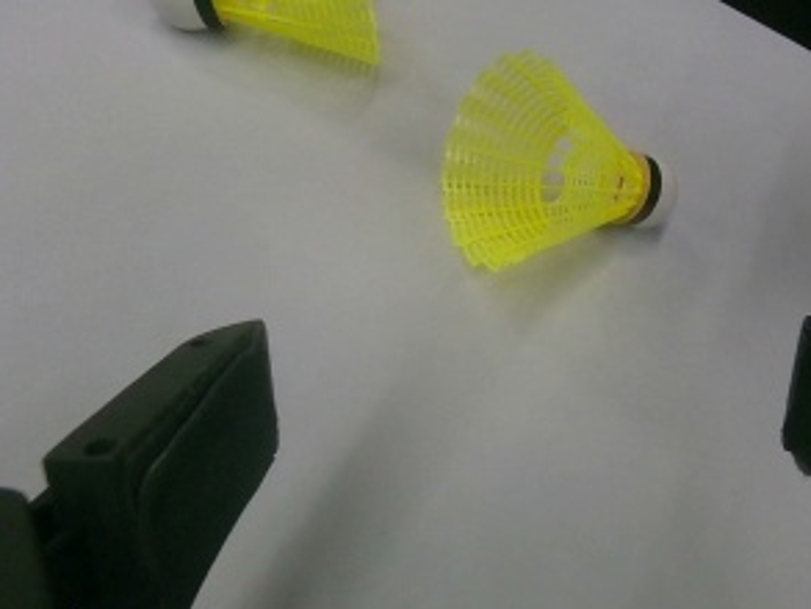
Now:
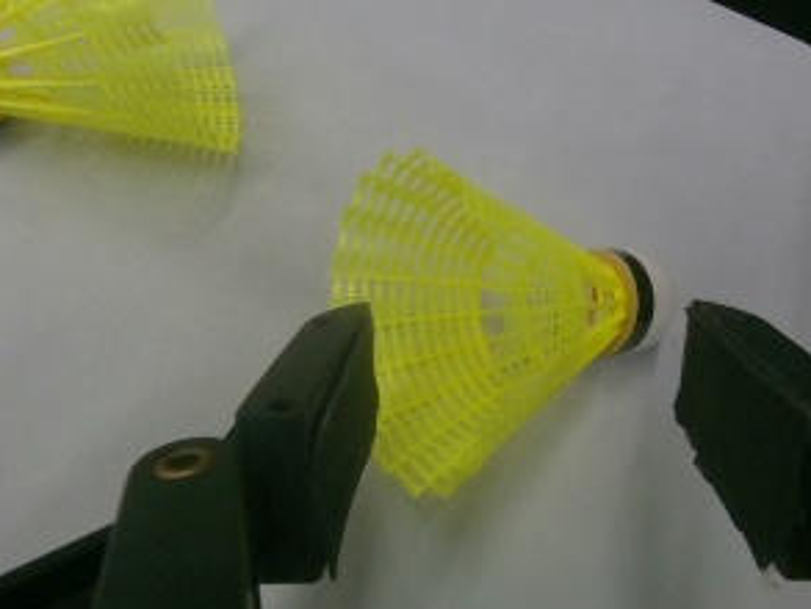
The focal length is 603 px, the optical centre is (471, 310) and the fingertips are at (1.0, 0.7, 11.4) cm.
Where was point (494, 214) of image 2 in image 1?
[564, 110]
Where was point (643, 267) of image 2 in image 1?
[659, 169]
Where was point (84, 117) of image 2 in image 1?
[284, 25]
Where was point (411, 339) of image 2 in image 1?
[492, 196]
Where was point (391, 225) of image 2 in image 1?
[491, 113]
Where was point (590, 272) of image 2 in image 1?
[622, 166]
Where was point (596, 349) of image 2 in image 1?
[611, 216]
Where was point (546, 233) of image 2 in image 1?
[596, 127]
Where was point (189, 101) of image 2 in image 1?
[360, 20]
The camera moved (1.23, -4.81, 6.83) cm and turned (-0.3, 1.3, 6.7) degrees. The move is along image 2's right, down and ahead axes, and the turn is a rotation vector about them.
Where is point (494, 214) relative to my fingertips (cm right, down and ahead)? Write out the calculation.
Match in image 1: (564, 110)
Lens distortion: small
Without the rotation = (564, 110) rotated by (0.3, -1.3, -6.7) degrees = (526, 98)
Disparity in y = 98 - 214 = -116 px
Pixels from centre = 98 - 310 = -212 px
Depth = (focal length * move down - pixels from centre * move ahead) / disparity = (603 * (-4.81) - (-212) * 6.83) / (-116) = (-2900.43 - (-1447.96)) / (-116) = -1452.47 / (-116) = 12.5 cm
Right of the camera = (x - centre x) * depth / focal length = (494 - 471) * 12.5 / 603 = 0.5 cm
Down from the camera = (y - centre y) * depth / focal length = (214 - 310) * 12.5 / 603 = -2.0 cm
Offset = (right, down, depth) - fingertips = (0.5, -2.0, 12.5) - (1.0, 0.7, 11.4) = (-0.5, -2.7, 1.1) cm
If I closed now, would that point be between the fingertips? no
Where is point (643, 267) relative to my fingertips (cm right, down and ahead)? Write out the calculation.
Match in image 1: (659, 169)
Lens distortion: small
Without the rotation = (659, 169) rotated by (0.3, -1.3, -6.7) degrees = (627, 147)
Disparity in y = 147 - 267 = -120 px
Pixels from centre = 147 - 310 = -163 px
Depth = (focal length * move down - pixels from centre * move ahead) / disparity = (603 * (-4.81) - (-163) * 6.83) / (-120) = (-2900.43 - (-1113.29)) / (-120) = -1787.14 / (-120) = 14.9 cm
Right of the camera = (x - centre x) * depth / focal length = (643 - 471) * 14.9 / 603 = 4.3 cm
Down from the camera = (y - centre y) * depth / focal length = (267 - 310) * 14.9 / 603 = -1.1 cm
Offset = (right, down, depth) - fingertips = (4.3, -1.1, 14.9) - (1.0, 0.7, 11.4) = (3.3, -1.8, 3.5) cm
If I closed now, would that point be between the fingertips? no
